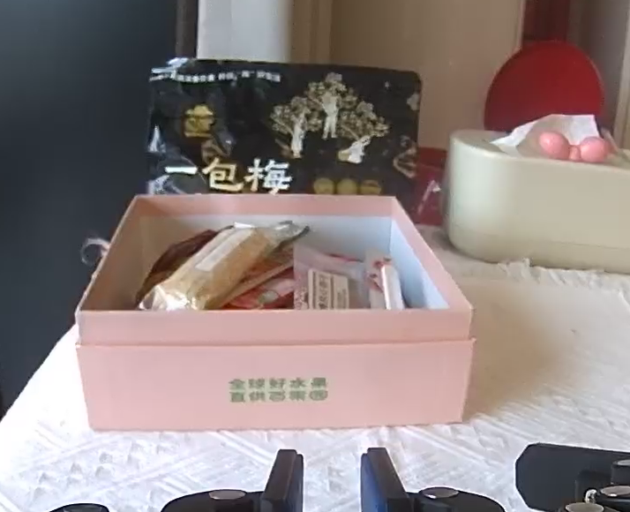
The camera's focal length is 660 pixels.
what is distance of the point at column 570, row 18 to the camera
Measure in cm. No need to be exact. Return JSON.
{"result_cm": 127}
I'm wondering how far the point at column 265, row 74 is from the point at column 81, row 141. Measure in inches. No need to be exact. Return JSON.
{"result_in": 12}
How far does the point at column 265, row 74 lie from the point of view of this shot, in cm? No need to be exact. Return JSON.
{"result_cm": 55}
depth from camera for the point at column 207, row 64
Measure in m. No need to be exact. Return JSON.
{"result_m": 0.55}
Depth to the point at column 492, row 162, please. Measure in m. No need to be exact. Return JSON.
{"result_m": 0.54}
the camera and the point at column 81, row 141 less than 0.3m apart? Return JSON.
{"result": false}
